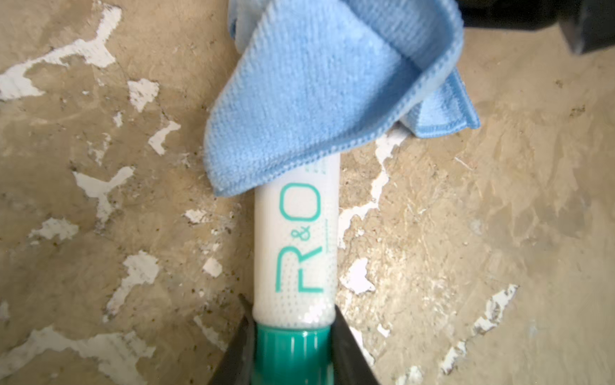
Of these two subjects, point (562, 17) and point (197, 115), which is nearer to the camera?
point (562, 17)

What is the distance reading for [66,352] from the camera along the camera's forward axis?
83 mm

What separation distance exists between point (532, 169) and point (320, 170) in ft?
0.49

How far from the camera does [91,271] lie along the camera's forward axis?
89 mm

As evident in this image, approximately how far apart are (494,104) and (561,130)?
0.05m

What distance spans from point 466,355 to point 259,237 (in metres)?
0.12

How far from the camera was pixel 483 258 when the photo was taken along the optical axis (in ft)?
0.43

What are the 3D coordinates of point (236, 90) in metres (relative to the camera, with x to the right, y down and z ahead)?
(-0.023, -0.031, 0.075)

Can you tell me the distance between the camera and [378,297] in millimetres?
114

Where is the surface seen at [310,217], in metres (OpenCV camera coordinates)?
(0.001, 0.008, 0.081)

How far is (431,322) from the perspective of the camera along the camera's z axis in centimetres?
11.8

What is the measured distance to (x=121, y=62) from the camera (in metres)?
0.11

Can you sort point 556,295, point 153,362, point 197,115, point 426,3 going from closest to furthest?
point 426,3 → point 153,362 → point 197,115 → point 556,295

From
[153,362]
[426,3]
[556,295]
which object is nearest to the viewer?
[426,3]

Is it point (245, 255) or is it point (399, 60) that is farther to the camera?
point (245, 255)

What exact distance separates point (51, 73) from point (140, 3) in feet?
0.17

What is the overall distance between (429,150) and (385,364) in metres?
0.10

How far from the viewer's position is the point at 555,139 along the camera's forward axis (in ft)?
0.54

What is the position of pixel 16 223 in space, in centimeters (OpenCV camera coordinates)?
(-11.2, 1.1, 8.5)

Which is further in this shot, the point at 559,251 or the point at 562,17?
the point at 559,251

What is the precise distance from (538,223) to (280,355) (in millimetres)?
163

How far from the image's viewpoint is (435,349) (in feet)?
0.38

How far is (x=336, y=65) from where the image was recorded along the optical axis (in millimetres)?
72
